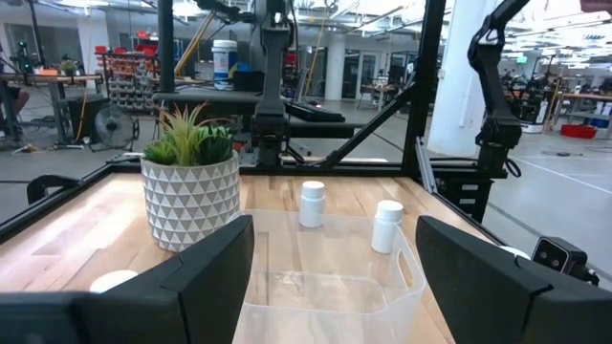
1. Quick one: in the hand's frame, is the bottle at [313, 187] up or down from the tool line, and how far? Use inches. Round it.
down: 5
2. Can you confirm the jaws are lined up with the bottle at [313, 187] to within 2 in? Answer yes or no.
No
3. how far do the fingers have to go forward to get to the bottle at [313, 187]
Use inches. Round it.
15
